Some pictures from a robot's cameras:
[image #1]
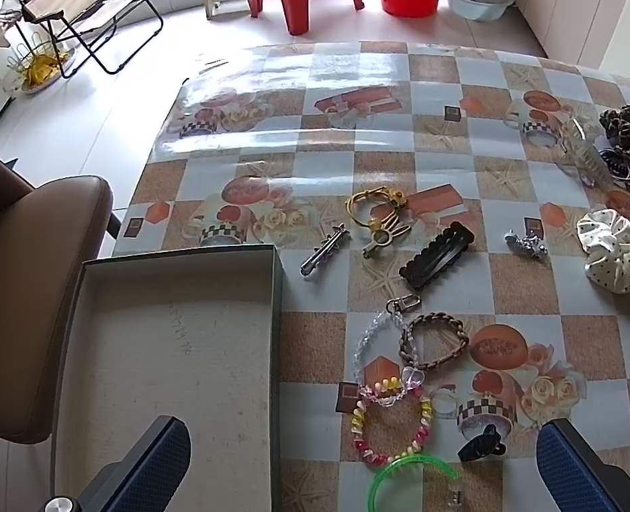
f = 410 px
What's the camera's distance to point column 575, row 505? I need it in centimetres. 7.2 cm
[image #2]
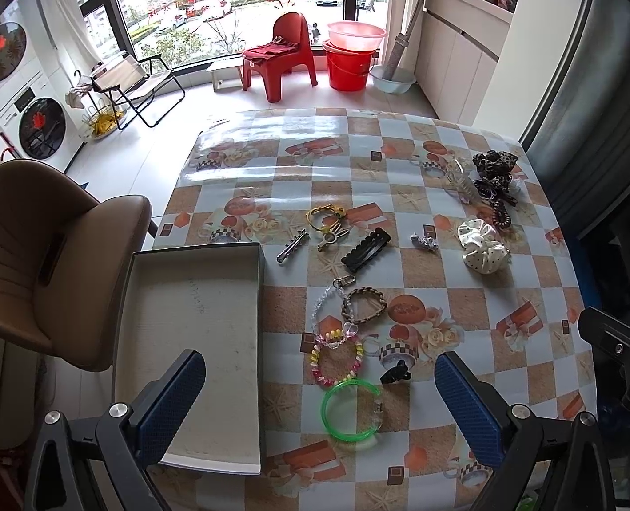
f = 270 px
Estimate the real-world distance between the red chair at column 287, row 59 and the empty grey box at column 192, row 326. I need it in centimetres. 165.7 cm
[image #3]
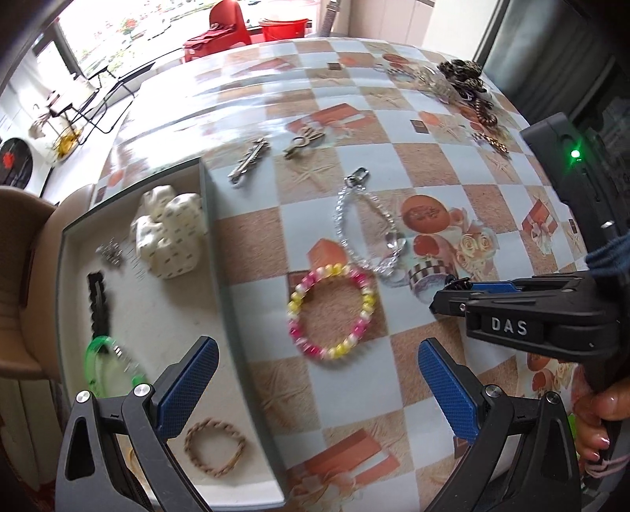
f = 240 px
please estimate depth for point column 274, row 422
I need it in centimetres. 15.8 cm
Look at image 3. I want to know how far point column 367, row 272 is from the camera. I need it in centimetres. 19.5 cm
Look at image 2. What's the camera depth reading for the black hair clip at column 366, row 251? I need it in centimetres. 38.4 cm
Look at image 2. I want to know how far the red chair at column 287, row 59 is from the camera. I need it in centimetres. 136.3 cm
